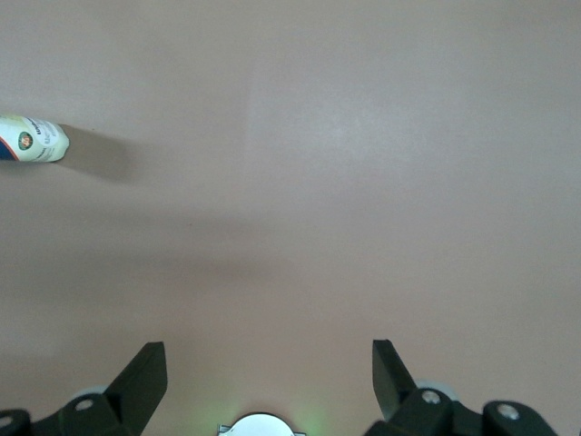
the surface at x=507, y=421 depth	9.2 cm
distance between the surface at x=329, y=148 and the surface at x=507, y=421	59.1 cm
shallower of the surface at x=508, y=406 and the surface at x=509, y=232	the surface at x=508, y=406
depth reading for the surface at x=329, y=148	65.3 cm
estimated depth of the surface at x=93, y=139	64.4 cm
